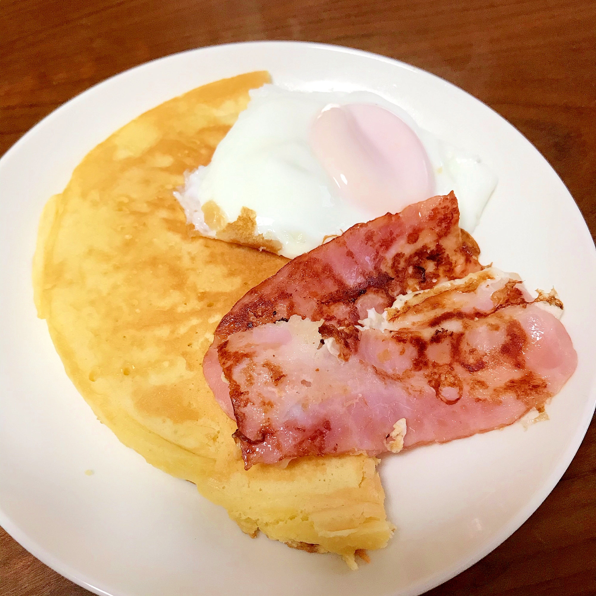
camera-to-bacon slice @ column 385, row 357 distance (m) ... 0.19
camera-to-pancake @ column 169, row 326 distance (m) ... 0.19
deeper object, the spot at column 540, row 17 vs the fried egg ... spot at column 540, row 17
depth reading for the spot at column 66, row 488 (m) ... 0.17
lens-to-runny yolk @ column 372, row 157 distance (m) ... 0.21
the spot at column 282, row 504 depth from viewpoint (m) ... 0.17
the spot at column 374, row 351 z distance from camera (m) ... 0.19
